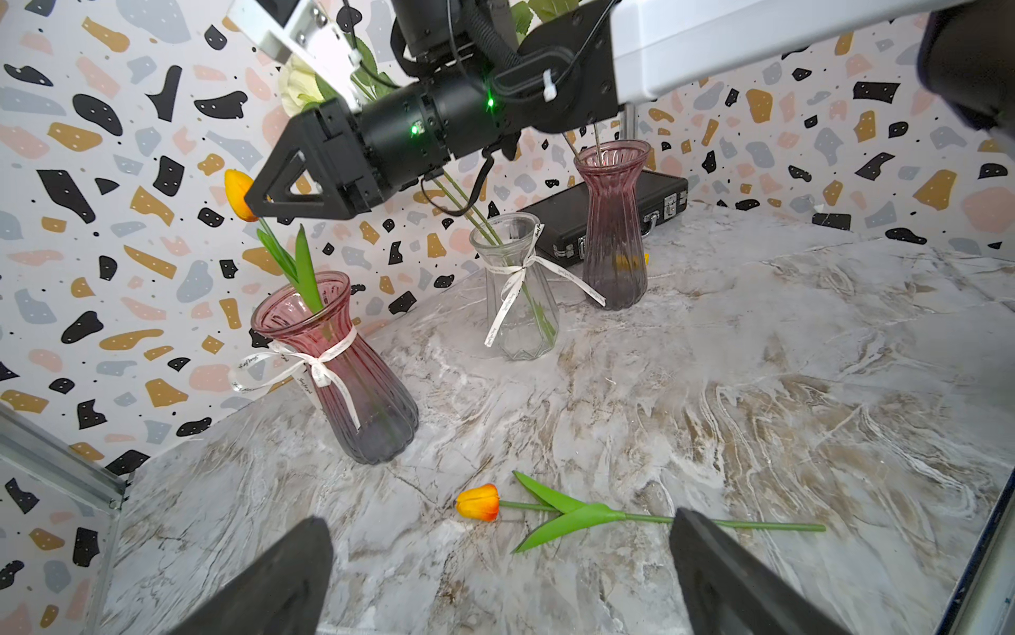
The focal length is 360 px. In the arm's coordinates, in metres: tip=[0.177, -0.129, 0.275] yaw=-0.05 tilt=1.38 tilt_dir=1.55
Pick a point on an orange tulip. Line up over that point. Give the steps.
Orange tulip: at (477, 504)
Where the gripper would land: below the picture
Offset right in the picture ~ -0.072 m
Offset up in the picture ~ 0.136 m
Picture right, in the arm's axes = (cos(yaw), sin(yaw)) = (cos(-0.05), sin(-0.05)) = (0.999, -0.050)
Picture up, in the arm's axes = (-sin(yaw), cos(yaw)) = (0.050, 0.999)
Move = offset right * picture right + offset up * picture up = -0.072 * (0.999, -0.050) + 0.136 * (0.050, 0.999) = (-0.065, 0.139) m
Goal = tip + move = (0.177, -0.129) + (-0.065, 0.139) = (0.112, 0.010) m
Distance to move = sqrt((-0.065)**2 + 0.139**2) = 0.153 m
Already lined up (within 0.02 m)? 0.153 >= 0.02, so no
